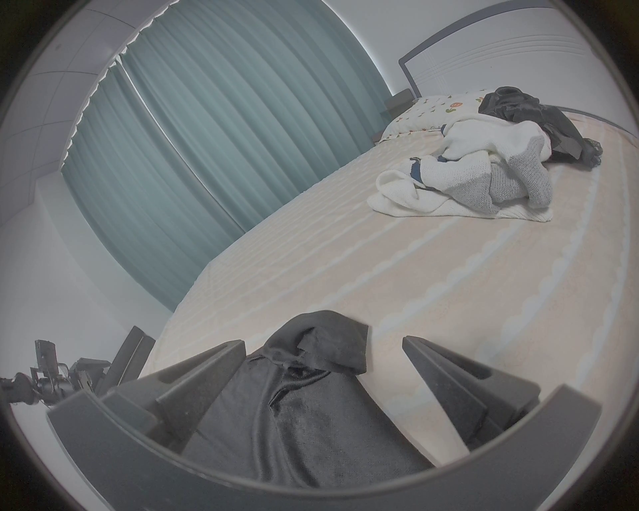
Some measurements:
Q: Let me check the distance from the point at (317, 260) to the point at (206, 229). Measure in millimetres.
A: About 1511 mm.
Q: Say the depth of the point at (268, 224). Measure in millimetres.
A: About 926 mm.
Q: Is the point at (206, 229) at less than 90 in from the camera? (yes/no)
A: Yes.
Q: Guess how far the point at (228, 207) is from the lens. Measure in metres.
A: About 1.356 m.
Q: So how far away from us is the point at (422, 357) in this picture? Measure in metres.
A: About 0.070 m.
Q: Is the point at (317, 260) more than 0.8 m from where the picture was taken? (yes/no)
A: No.
